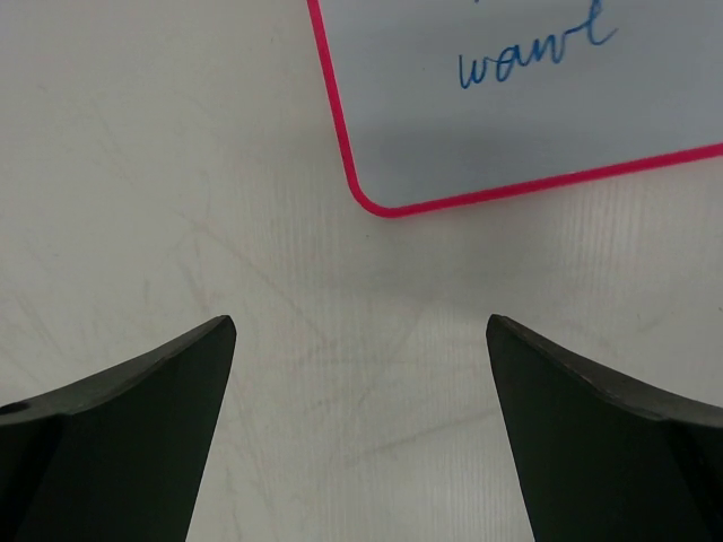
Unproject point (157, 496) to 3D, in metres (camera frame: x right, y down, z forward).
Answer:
(-0.046, 0.049, 0.097)

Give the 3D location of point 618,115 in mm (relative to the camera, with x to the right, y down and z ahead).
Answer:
(122, -77, 208)

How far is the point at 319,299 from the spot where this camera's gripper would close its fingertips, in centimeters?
13.4

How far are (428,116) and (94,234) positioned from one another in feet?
0.843

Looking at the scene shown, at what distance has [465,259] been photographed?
0.247 m

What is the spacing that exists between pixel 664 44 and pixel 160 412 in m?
0.246

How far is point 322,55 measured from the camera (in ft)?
0.796

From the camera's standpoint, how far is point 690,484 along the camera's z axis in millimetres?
59

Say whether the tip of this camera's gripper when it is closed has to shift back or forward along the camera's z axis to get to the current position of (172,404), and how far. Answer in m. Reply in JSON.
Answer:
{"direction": "back", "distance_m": 0.045}

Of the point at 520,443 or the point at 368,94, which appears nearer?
the point at 520,443

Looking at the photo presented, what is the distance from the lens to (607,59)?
0.204m

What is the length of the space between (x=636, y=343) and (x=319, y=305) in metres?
0.181

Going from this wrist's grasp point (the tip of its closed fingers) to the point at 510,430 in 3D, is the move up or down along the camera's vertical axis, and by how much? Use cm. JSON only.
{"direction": "down", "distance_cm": 2.8}

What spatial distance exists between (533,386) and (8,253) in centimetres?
41.8

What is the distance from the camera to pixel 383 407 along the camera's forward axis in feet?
0.940

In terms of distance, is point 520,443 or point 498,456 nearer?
point 520,443

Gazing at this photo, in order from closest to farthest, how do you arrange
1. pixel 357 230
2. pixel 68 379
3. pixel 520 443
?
1. pixel 520 443
2. pixel 357 230
3. pixel 68 379

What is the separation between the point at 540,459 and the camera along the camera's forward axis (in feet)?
0.353

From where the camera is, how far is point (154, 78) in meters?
0.278

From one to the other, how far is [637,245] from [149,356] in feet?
0.732

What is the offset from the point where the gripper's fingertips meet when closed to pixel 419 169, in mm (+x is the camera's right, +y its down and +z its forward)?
(33, -76, 92)

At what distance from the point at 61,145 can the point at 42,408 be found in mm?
312

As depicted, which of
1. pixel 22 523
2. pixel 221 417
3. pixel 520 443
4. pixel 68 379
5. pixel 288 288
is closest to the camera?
pixel 22 523

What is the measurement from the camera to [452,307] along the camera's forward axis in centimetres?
25.6

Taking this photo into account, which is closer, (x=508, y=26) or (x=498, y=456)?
(x=508, y=26)

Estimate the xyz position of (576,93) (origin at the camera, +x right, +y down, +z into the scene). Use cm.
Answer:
(10.3, -8.9, 21.0)

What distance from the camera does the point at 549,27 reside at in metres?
0.207
